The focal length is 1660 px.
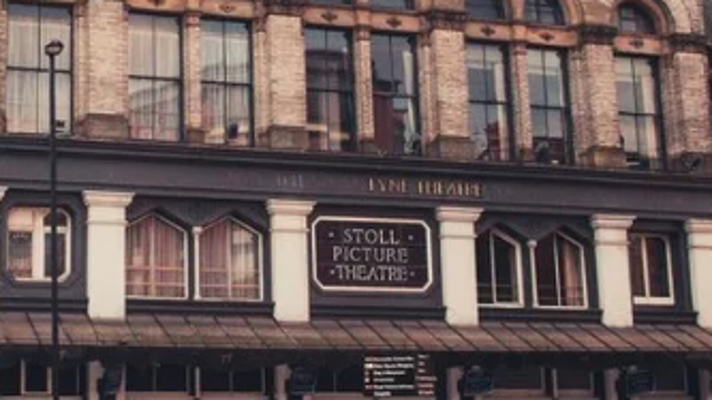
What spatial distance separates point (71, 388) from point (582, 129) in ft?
44.9

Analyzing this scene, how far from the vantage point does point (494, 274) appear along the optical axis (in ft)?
124

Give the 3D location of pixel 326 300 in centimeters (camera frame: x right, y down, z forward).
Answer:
(-64, 216, 3577)

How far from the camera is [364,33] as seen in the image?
3759 cm

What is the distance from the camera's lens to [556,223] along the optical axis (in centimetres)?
3839

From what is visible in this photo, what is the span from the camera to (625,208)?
128ft

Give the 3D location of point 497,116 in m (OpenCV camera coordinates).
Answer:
(3.32, -1.96, 38.88)

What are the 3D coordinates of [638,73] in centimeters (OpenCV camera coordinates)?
(696, -311, 4074)

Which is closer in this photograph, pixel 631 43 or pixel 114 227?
pixel 114 227

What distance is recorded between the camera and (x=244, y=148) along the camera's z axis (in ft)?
116

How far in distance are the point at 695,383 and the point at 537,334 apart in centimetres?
484

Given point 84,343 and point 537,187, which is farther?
point 537,187

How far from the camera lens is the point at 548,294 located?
38339 millimetres

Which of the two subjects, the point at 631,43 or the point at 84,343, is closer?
the point at 84,343

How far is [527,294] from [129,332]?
9.85 meters

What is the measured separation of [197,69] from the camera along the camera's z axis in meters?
35.9

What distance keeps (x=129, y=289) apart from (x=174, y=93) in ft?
14.7

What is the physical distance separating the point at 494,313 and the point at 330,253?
4.19 metres

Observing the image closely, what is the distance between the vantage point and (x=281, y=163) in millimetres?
35719

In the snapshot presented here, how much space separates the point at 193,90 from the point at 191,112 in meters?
0.47

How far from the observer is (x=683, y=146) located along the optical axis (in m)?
40.2
